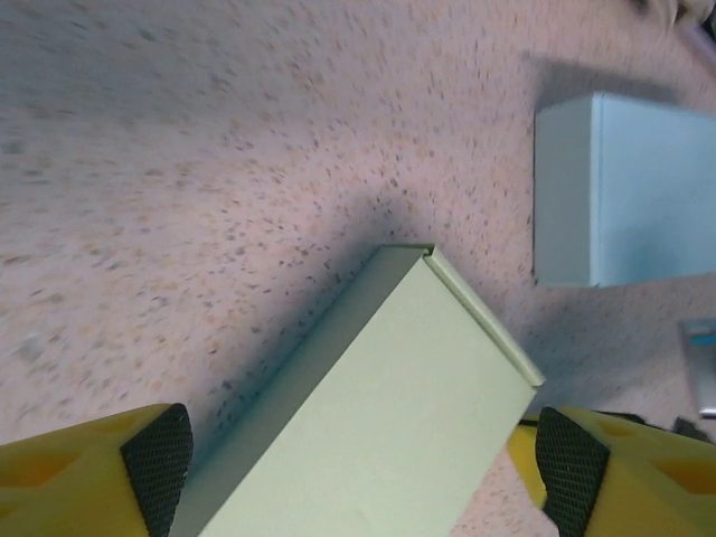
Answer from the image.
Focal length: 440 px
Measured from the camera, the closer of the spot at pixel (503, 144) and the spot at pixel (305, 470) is the spot at pixel (305, 470).
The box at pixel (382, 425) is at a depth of 7 in.
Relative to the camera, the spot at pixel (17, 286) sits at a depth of 6 in.
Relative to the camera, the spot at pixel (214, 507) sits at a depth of 6 in.
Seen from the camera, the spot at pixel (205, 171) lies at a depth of 7 in.
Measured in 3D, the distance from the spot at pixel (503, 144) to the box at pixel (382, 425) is 7 in.
